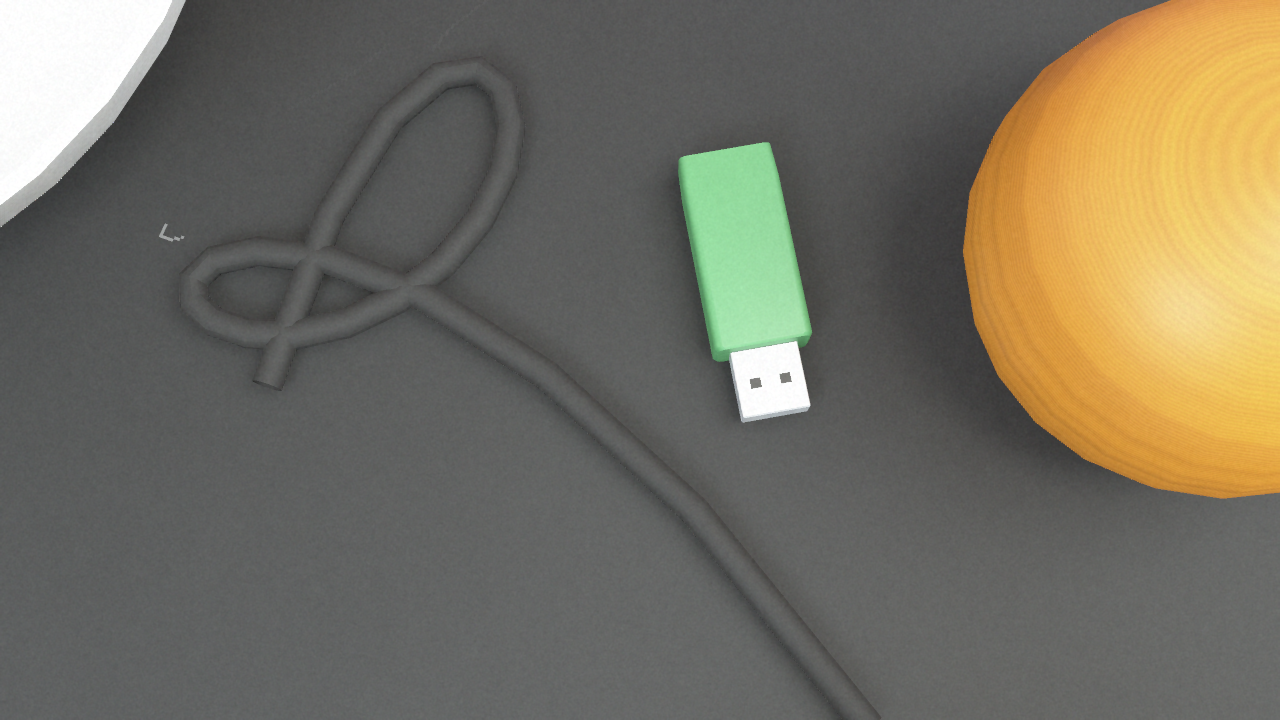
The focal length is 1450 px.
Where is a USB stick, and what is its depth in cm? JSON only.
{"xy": [748, 276], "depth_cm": 25.3}
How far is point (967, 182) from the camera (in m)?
0.267
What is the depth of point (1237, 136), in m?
0.193
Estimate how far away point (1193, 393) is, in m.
0.198
